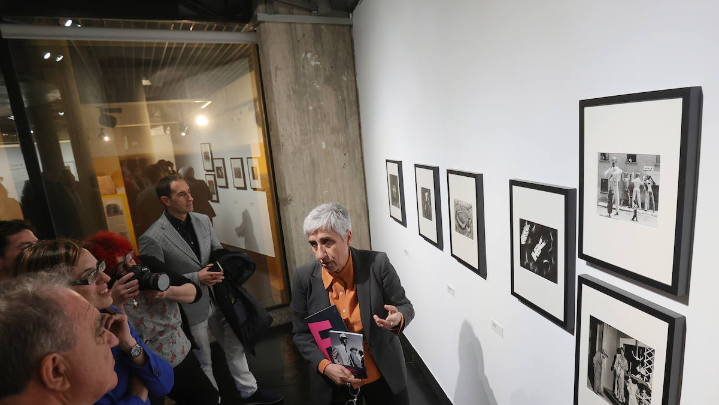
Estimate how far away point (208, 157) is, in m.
4.89
